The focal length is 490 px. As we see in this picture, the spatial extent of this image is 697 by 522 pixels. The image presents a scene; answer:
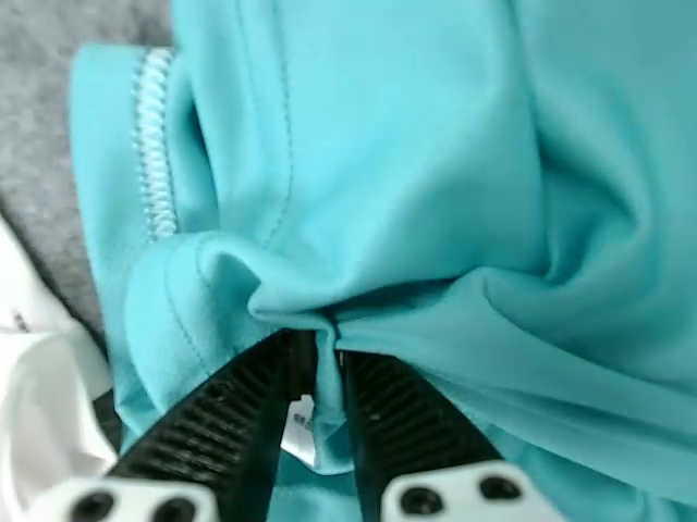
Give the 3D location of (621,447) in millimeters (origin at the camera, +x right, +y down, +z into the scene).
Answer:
(70, 47, 122)

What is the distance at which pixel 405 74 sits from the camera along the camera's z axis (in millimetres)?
101

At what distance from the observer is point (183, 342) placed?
114mm

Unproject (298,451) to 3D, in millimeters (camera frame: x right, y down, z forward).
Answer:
(-9, 49, 125)

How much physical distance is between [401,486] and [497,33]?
8.4 centimetres

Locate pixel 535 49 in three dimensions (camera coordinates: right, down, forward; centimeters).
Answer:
(4.0, -4.1, 9.9)

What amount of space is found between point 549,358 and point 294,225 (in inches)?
2.61

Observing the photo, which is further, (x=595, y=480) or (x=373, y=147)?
(x=595, y=480)

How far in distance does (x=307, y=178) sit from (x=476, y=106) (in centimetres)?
3.8

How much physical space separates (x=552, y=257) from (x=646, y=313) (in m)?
0.025

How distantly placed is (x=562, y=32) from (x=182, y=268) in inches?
3.65

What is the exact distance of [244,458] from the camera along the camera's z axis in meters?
0.083

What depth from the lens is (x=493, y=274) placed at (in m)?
0.111

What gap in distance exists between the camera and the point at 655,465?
0.402 feet

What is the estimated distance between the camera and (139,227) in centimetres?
11.4

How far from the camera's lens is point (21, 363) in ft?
0.328

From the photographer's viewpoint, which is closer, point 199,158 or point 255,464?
point 255,464

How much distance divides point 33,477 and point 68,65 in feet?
0.288

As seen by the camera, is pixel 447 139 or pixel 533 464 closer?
pixel 447 139

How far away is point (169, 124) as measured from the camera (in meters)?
0.108

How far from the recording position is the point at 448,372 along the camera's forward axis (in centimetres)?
11.5
